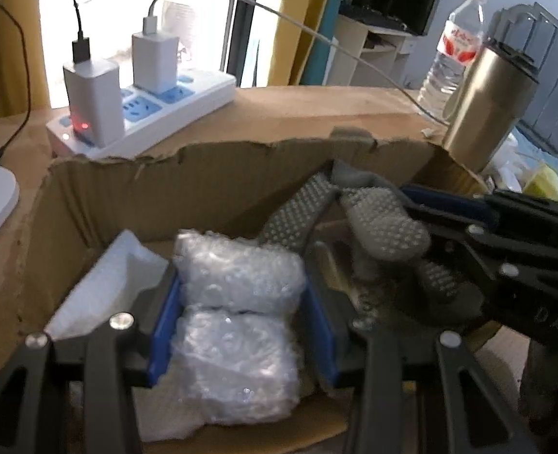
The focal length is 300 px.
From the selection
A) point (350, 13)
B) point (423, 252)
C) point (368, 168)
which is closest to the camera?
point (423, 252)

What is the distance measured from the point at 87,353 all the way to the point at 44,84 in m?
0.401

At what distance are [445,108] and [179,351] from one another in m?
0.421

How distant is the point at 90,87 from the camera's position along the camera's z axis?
0.457 ft

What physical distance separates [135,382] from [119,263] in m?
0.076

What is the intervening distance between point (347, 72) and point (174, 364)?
1.249 meters

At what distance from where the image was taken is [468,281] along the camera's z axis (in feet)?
0.347

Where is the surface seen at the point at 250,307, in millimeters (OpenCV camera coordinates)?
(-9, 28, 99)

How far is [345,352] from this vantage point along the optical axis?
3.02 inches

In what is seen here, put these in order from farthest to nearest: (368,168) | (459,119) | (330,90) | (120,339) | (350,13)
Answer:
1. (350,13)
2. (330,90)
3. (459,119)
4. (368,168)
5. (120,339)

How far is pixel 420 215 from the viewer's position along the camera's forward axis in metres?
0.123

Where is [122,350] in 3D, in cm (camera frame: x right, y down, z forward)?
(-4.1, 3.5, 6.8)

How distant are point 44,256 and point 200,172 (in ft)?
0.276

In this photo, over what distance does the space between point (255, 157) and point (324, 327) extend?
0.309 ft

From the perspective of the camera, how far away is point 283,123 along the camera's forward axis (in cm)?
29.5

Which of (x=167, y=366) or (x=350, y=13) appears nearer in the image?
(x=167, y=366)

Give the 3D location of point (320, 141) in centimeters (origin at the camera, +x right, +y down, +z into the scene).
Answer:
(2.3, -4.6, 15.7)

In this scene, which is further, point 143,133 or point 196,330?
point 143,133

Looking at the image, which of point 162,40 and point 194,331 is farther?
point 162,40

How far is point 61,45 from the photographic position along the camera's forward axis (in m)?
1.108

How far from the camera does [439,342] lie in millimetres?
73

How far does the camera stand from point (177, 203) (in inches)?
5.96

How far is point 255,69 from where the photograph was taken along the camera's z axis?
106.5cm
